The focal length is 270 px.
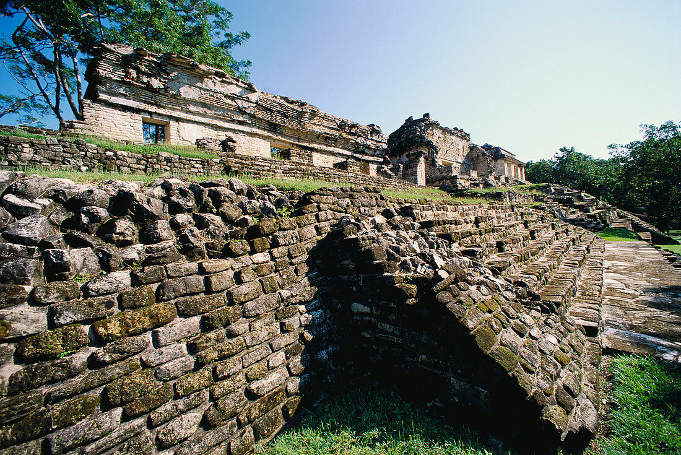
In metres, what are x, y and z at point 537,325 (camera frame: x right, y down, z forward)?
(2.14, 1.07, 2.92)

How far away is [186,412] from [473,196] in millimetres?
13904

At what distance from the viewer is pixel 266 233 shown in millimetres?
3104

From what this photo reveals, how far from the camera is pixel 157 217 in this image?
2.60 metres

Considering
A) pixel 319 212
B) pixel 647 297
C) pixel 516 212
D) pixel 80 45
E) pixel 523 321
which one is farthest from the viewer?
pixel 80 45

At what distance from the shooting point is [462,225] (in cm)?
577

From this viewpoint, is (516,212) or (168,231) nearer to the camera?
(168,231)

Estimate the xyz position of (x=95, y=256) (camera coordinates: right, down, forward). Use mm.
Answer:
(-1952, 231, 2127)

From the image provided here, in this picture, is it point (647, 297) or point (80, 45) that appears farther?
point (80, 45)

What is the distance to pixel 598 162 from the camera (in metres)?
43.4

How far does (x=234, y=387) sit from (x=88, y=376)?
103cm

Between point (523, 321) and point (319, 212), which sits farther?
point (319, 212)

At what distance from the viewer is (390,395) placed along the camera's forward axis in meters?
2.86

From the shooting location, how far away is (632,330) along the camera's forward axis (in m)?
3.48

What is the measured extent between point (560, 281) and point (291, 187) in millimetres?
5139

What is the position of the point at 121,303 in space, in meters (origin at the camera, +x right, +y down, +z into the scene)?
(-1.71, 0.59, 2.08)

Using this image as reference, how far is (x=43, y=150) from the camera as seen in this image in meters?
5.48

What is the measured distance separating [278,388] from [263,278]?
1.08m

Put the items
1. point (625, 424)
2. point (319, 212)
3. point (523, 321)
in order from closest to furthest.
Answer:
point (625, 424), point (523, 321), point (319, 212)

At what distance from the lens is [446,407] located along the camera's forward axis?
256 centimetres

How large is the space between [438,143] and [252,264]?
2335 centimetres

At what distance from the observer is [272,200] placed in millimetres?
3775

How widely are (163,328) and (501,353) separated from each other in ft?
9.41
